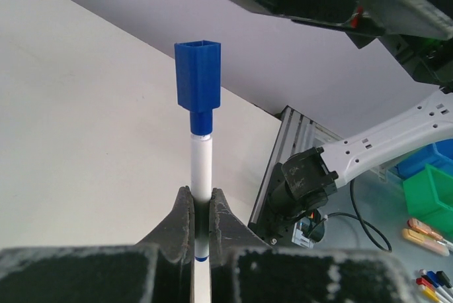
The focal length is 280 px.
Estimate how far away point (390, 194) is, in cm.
70.6
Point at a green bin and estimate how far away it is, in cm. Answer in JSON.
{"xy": [428, 202], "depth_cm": 64.1}
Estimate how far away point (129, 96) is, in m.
0.597
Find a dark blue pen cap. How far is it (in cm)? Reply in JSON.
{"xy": [196, 54], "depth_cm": 9.4}
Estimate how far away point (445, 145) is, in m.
0.797
